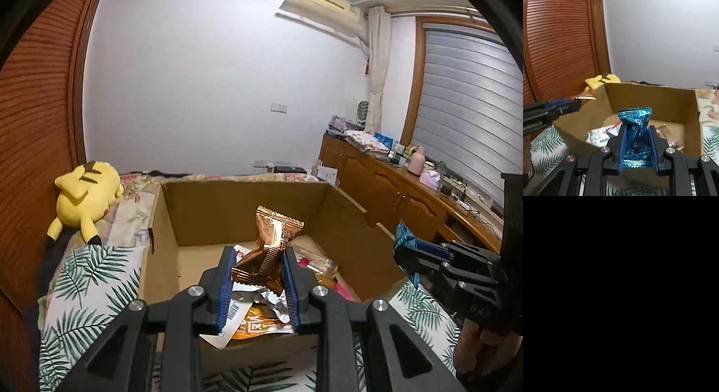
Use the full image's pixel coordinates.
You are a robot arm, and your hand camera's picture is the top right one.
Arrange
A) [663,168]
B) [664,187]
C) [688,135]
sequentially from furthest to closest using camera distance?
[688,135] → [664,187] → [663,168]

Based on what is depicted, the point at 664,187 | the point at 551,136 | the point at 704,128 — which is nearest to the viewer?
the point at 664,187

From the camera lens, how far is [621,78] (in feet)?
7.73

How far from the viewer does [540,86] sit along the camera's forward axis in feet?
2.27

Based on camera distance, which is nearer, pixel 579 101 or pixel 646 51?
pixel 579 101

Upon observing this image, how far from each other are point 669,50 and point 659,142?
1.89 metres

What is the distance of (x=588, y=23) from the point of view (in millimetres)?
971

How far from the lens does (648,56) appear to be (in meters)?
1.86

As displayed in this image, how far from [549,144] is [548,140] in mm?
30

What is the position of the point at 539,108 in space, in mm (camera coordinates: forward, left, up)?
(182, 158, -19)

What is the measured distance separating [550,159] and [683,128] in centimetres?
43.1

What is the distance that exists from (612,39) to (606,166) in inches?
89.67

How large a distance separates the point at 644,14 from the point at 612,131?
6.319ft

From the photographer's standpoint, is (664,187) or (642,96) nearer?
(664,187)

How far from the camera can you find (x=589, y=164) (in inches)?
2.61

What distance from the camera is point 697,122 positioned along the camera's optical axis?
7.36 inches

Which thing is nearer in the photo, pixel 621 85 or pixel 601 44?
pixel 621 85

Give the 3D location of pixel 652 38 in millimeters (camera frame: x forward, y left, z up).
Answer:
(1672, -488, 976)

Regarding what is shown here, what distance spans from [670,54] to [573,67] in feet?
4.84

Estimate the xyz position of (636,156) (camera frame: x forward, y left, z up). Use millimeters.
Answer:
(103, -14, -57)

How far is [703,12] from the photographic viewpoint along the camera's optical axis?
3.401 feet

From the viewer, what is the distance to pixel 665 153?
0.234 ft

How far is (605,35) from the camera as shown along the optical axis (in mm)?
1972
